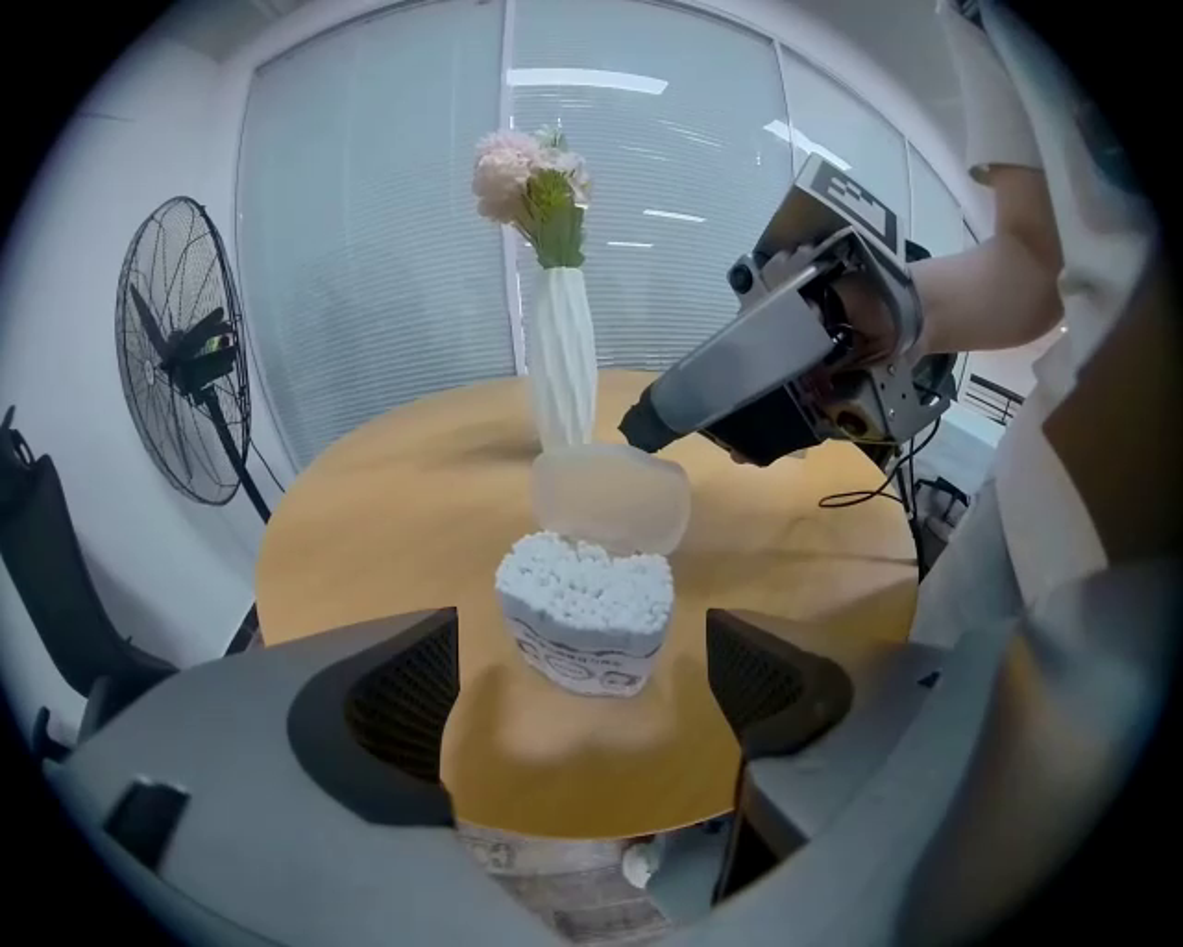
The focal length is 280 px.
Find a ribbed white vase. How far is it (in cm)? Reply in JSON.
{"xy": [561, 341], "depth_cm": 24.3}
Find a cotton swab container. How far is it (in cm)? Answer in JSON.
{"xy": [585, 590], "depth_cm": 9.9}
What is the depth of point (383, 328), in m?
0.754
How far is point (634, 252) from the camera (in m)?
0.776
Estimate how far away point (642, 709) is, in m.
0.114
